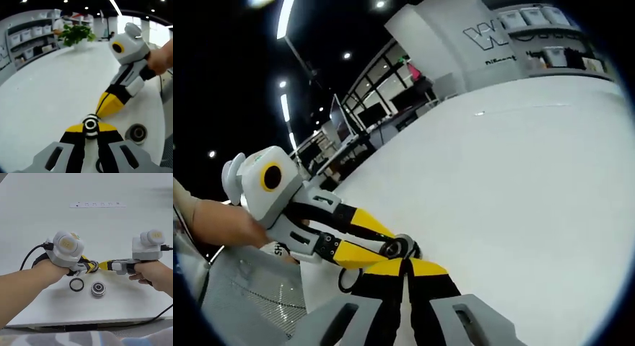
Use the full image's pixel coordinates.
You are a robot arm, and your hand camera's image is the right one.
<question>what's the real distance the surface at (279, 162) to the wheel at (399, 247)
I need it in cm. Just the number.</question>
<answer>13.9</answer>
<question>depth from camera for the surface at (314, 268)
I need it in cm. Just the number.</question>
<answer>21.3</answer>
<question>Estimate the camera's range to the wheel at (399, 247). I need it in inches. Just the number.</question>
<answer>5.2</answer>
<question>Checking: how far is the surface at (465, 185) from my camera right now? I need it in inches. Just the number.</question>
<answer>7.5</answer>
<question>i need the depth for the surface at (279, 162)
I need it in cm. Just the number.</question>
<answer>10.5</answer>
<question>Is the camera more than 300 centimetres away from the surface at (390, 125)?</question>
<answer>nope</answer>
